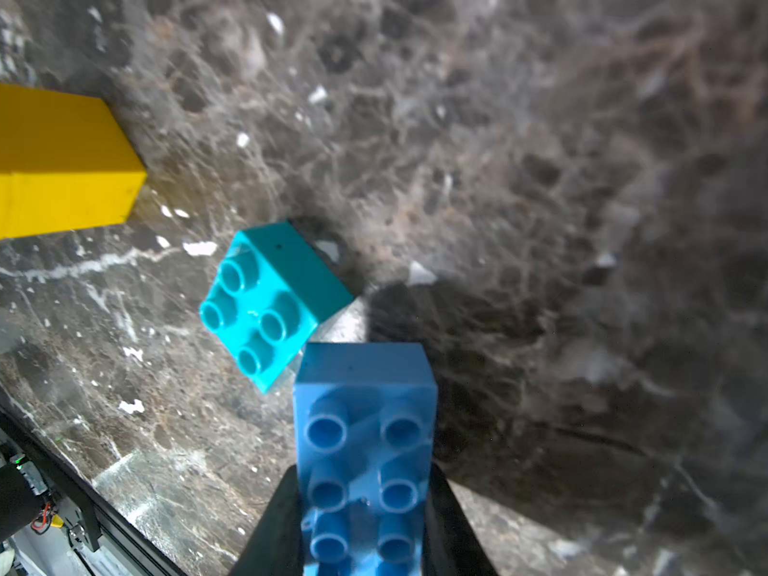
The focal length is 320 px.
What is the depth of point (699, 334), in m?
0.061
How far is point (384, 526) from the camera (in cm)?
7.7
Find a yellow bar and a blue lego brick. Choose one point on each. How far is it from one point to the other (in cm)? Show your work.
Yellow bar: pixel (21, 161), depth ~ 9.6 cm
Blue lego brick: pixel (366, 390), depth ~ 7.2 cm
Gap in the image plane ~ 11.7 cm
Depth gap = 9.6 - 7.2 = 2.4 cm
Straight-line distance = sqrt(gap in the image plane**2 + depth gap**2) = sqrt(11.7**2 + 2.4**2) = 11.9 cm
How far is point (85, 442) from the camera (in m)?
0.264
